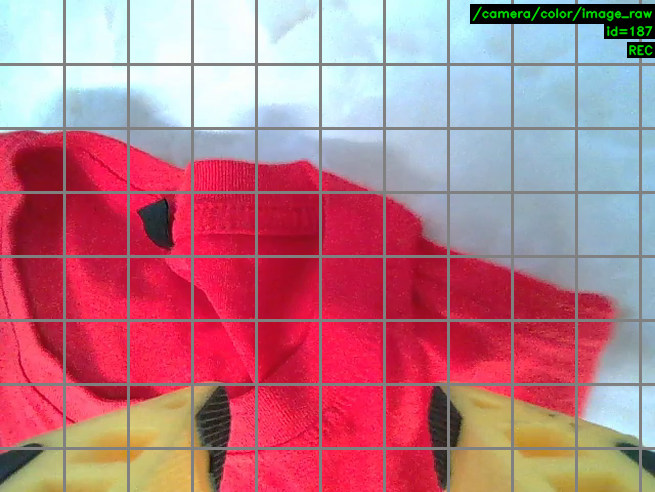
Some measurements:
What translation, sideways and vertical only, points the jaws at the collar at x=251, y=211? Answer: Left by 24 mm and up by 29 mm
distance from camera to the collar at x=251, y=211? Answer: 125 mm
